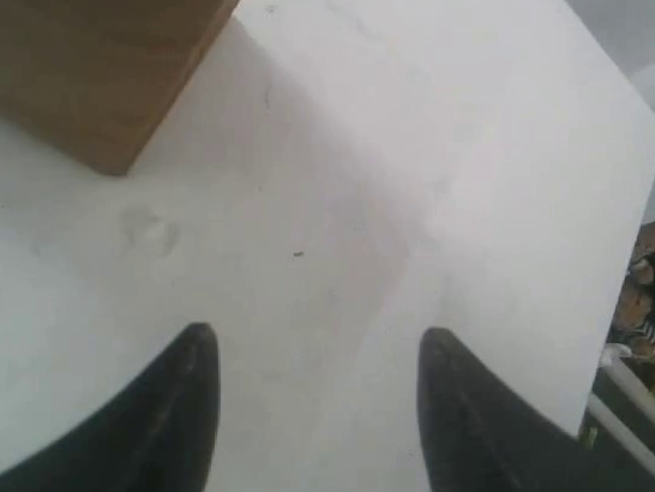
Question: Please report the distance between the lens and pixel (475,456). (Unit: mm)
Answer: 88 mm.

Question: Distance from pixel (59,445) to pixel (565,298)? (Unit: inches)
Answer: The distance is about 19.5 in.

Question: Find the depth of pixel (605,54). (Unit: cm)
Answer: It's roughly 64.2 cm from the lens.

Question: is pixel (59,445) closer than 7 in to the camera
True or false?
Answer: True.

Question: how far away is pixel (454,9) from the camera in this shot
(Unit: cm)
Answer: I'd estimate 51.9 cm.

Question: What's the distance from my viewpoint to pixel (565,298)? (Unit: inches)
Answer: 20.1 in or so.

